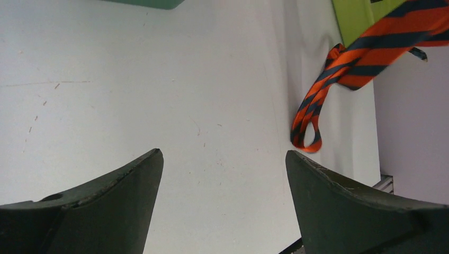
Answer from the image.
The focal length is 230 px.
**Check whether the striped fabric at pixel (413, 26) sits less than 73 centimetres away from the jaw tips.**
Yep

